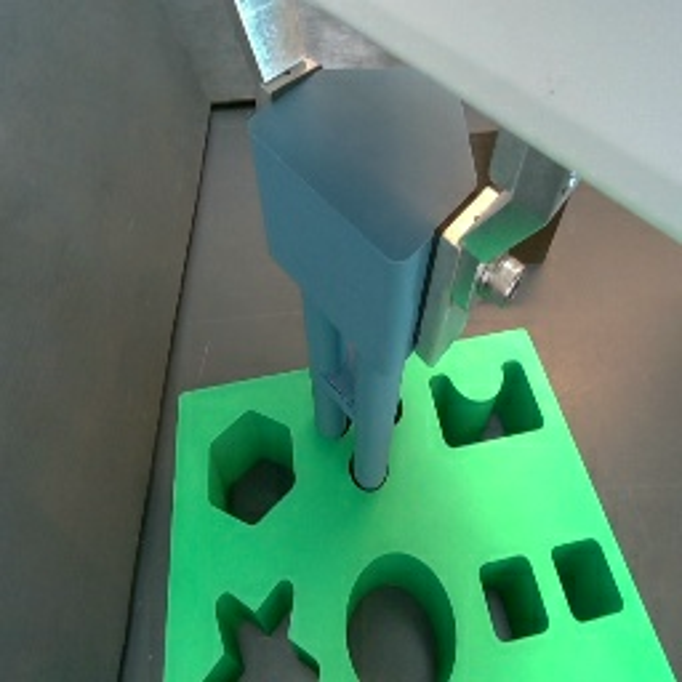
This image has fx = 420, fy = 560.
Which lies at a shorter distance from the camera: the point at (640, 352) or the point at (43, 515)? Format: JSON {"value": "point at (43, 515)"}
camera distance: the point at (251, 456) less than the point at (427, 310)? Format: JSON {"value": false}
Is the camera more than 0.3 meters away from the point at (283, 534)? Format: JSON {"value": false}
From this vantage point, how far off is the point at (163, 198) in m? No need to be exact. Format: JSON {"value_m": 0.38}
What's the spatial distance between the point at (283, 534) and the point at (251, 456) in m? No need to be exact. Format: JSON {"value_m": 0.07}
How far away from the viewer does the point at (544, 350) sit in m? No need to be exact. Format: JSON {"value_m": 0.33}
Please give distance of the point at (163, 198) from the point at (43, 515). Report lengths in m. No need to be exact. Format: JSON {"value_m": 0.23}
